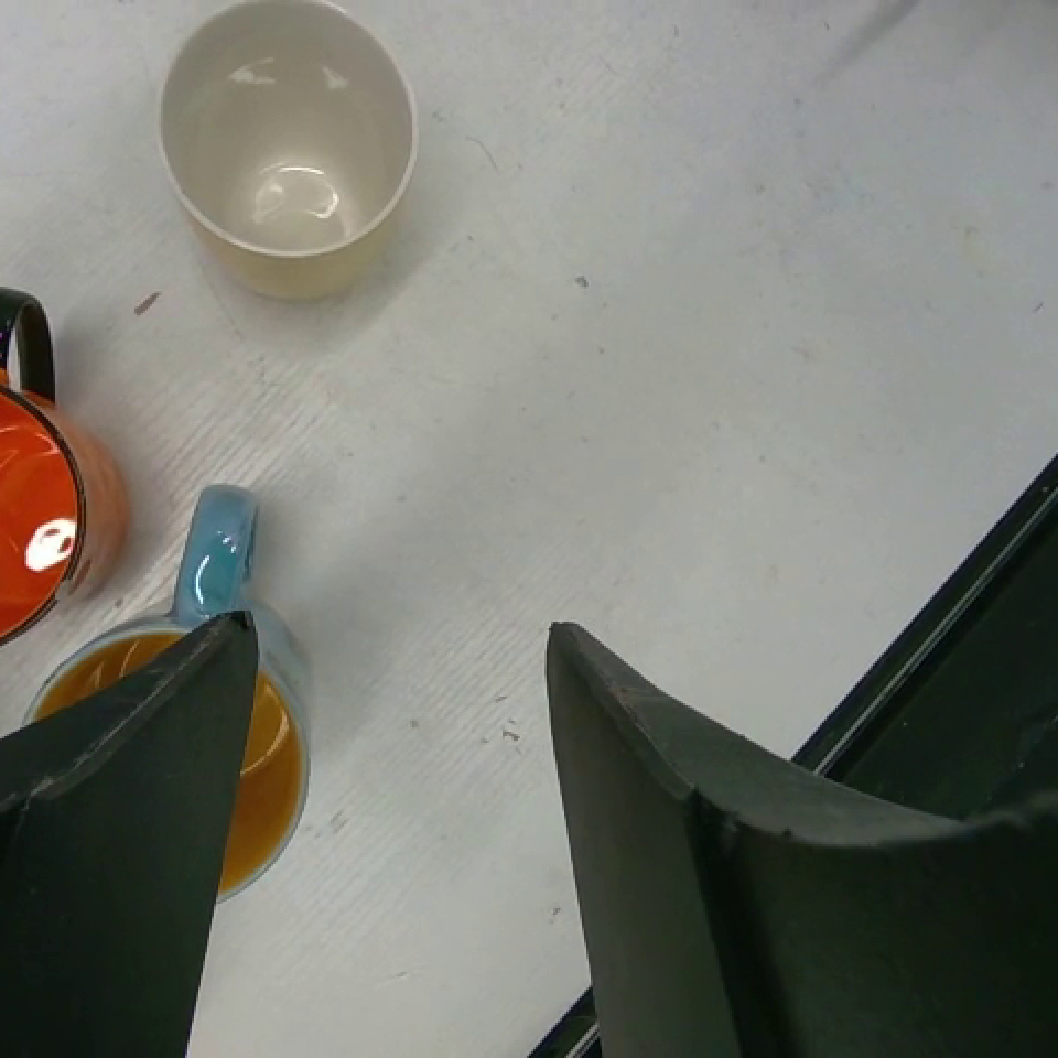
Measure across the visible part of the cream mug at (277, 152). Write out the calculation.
True size: about 8.6 cm
Endpoints: (186, 209), (402, 76)
Size in the image = sqrt((402 - 186)^2 + (209 - 76)^2) = 254 px
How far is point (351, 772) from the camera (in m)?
0.37
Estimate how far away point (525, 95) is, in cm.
37.1
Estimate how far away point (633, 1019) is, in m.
0.09
